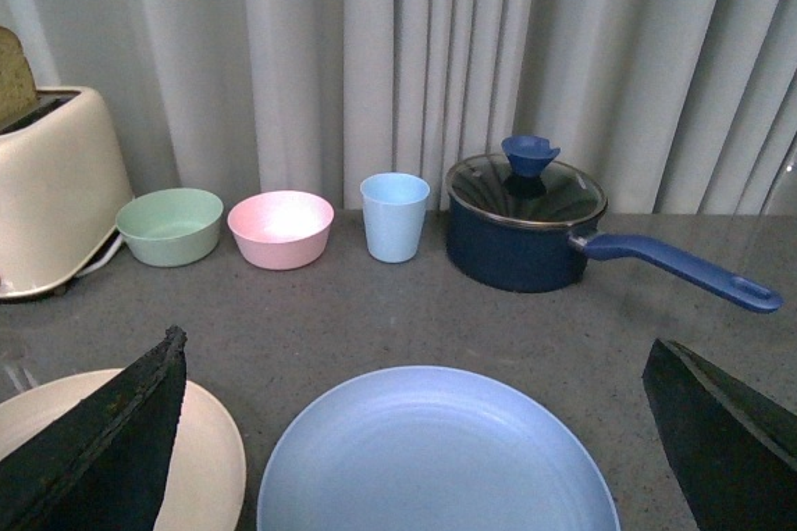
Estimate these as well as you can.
- Is the blue cup more than 9 centimetres in width? Write 1 for yes and 0 for no.
= 0
- In this photo, which way must the long handle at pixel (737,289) travel vertically to reach the blue cup: up or down?
= up
- The long handle doesn't move. Which direction in the frame, up or down, does the light blue plate at pixel (411,460) have to travel to reach it?
= up
